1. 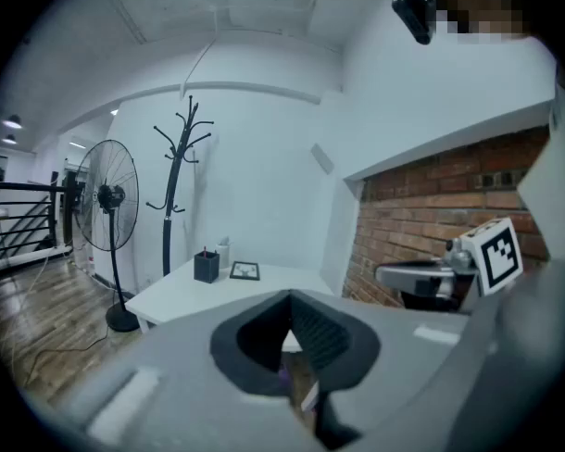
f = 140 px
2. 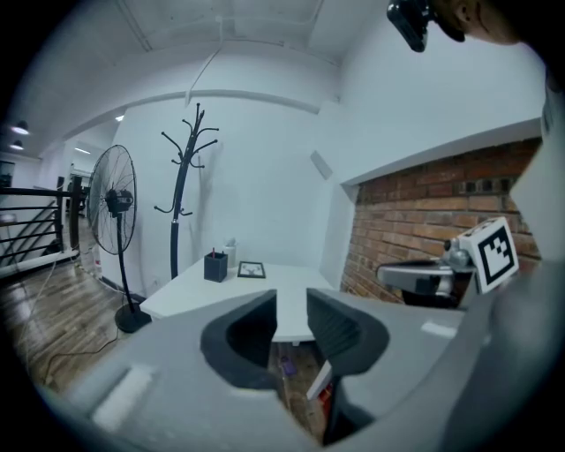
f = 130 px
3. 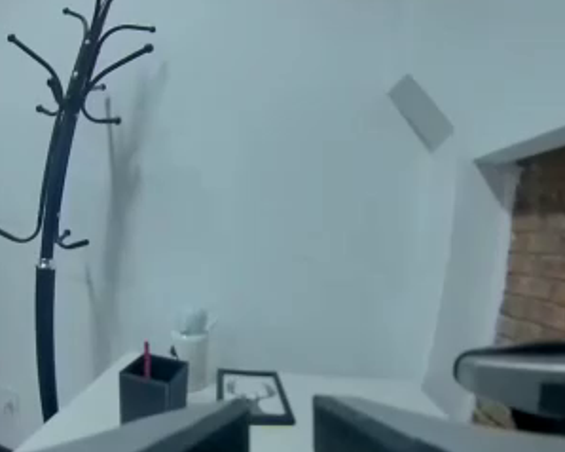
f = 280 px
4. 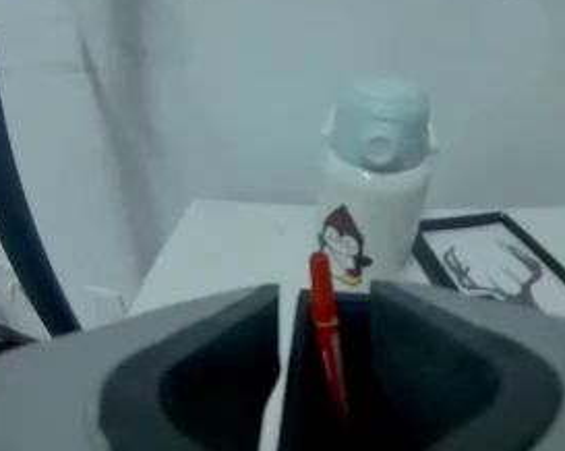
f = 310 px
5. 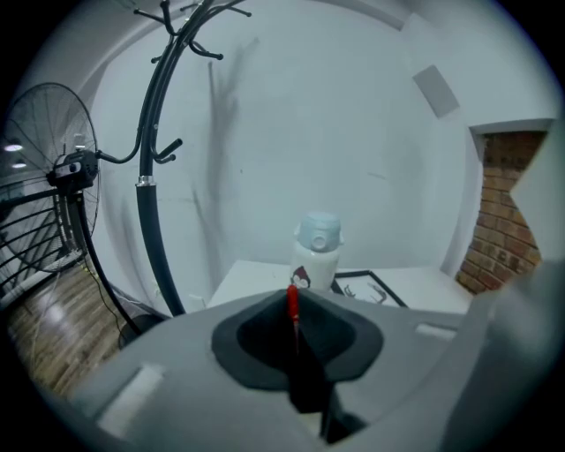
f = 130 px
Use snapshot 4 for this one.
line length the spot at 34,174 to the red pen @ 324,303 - 64.1 centimeters.
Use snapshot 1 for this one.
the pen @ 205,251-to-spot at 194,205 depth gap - 31.3 centimeters.
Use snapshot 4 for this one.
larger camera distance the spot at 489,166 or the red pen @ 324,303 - The spot at 489,166.
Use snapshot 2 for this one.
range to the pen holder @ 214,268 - 54.6 centimeters.
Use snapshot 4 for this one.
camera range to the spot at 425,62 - 37.2 centimeters.
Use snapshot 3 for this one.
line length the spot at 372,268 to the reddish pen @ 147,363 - 67.4 centimeters.
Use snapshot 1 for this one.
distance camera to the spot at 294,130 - 97.6 centimeters.
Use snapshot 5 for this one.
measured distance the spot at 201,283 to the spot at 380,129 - 98.7 centimeters.
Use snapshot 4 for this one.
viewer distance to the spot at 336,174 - 20.4 centimeters.
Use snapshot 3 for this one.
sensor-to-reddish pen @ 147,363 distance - 42.3 centimeters.
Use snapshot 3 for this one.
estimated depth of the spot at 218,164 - 83.2 centimeters.
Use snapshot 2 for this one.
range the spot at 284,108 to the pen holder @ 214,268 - 137.7 centimeters.
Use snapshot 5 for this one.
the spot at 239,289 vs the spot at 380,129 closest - The spot at 239,289.
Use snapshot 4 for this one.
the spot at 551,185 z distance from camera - 48.2 centimeters.
